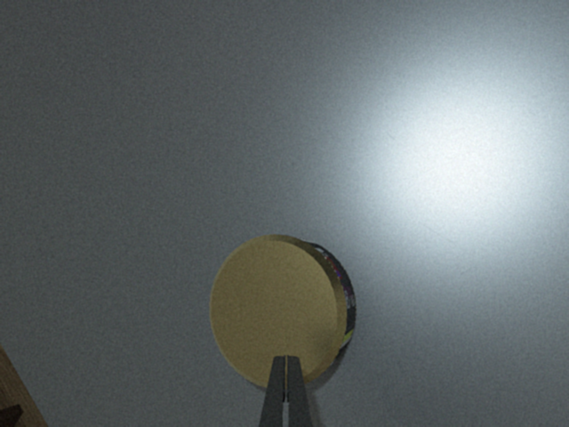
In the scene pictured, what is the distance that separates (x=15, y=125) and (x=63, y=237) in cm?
15.6

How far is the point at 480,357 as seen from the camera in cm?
17.8

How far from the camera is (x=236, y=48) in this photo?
26.9cm

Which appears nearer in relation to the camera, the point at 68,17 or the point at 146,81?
the point at 146,81

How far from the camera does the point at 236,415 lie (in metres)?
0.225

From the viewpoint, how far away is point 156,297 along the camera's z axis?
26.4 cm

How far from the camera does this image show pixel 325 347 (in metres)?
0.175

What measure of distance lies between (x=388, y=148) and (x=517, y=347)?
127mm

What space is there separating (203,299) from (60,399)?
0.165 metres

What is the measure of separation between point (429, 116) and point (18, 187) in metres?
0.393

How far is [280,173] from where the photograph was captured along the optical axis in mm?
238

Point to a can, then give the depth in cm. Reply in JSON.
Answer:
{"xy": [281, 307], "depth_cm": 18.7}

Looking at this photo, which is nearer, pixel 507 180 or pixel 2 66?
pixel 507 180

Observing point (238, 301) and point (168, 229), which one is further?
point (168, 229)

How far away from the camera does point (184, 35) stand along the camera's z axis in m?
0.293

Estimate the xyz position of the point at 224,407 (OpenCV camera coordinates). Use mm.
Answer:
(-40, 131, 229)

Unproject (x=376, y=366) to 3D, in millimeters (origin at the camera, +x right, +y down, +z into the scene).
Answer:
(53, 88, 197)

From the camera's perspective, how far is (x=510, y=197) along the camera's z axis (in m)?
0.183
